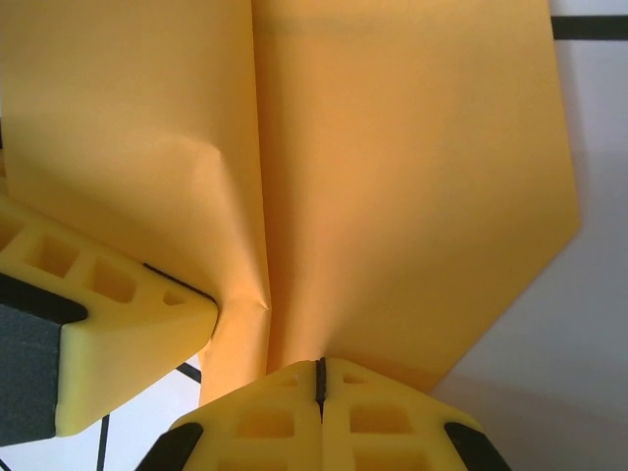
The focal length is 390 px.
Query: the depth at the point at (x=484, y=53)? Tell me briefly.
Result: Somewhere near 0.074 m.
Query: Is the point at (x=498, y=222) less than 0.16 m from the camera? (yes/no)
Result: yes
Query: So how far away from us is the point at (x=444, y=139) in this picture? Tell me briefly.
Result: Maybe 0.079 m.
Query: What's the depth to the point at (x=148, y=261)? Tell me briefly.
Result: Roughly 0.092 m.
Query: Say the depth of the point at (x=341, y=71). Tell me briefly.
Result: Maybe 0.088 m.
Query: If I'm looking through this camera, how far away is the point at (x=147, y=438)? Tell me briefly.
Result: It's 0.132 m away.
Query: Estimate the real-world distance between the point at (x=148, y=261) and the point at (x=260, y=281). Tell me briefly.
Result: Roughly 0.027 m.
